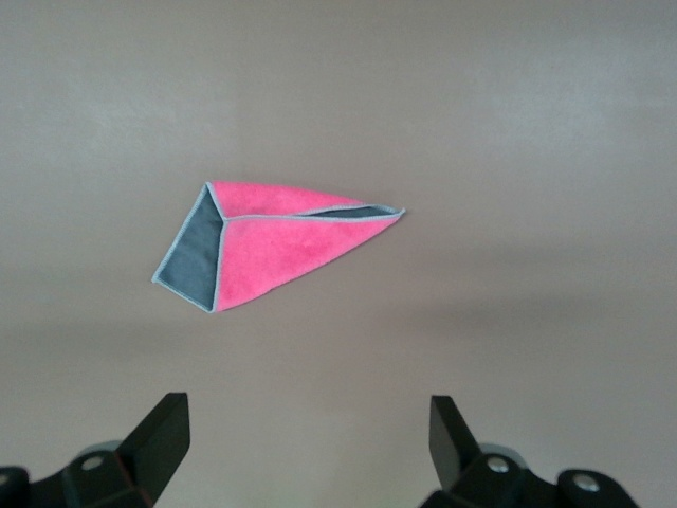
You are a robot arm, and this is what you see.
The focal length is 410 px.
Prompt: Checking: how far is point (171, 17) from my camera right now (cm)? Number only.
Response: 47.5

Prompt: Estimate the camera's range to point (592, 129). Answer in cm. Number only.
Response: 51.5

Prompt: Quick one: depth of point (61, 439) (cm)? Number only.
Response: 57.9

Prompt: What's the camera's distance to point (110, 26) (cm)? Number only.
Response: 47.5

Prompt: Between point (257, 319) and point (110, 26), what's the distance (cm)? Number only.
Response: 39.5

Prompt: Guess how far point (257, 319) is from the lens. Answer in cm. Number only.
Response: 55.3

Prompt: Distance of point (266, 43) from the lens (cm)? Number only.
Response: 48.4

